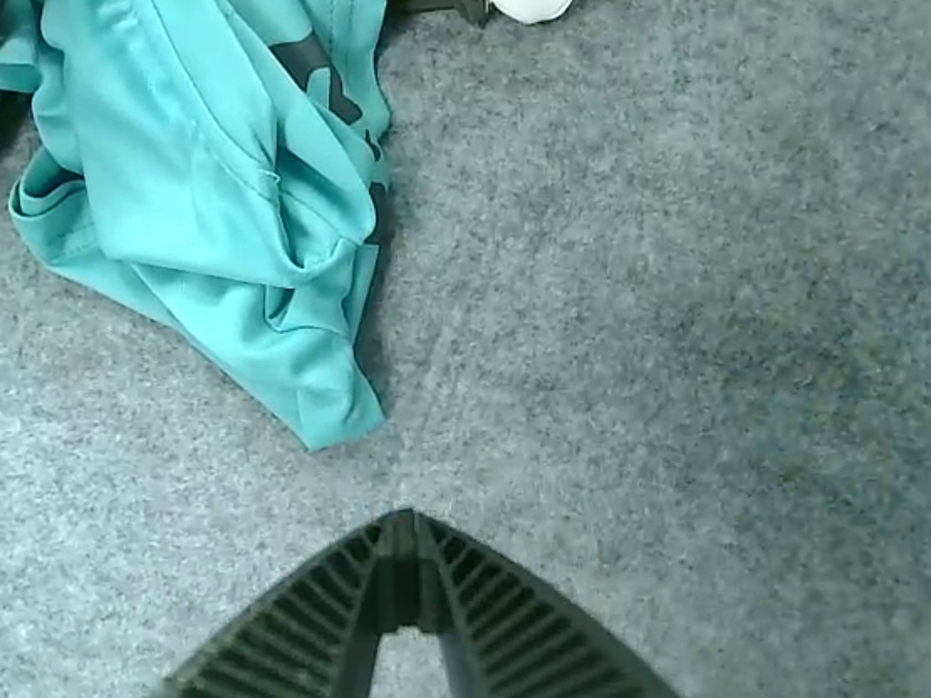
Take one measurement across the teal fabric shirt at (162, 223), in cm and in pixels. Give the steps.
Physical size ~ 12.2 cm
Edges: (15, 223), (388, 223)
Size in pixels = 388 - 15 = 373 px
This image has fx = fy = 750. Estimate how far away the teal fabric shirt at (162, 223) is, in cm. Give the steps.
Distance = focal length * physical size / size in pixels = 750 * 12.2 / 373 = 24.5 cm
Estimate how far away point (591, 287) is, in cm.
26.8
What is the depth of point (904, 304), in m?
0.264
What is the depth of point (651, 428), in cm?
26.8
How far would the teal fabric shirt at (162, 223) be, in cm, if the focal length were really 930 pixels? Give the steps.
Distance = focal length * physical size / size in pixels = 930 * 12.2 / 373 = 30.4 cm
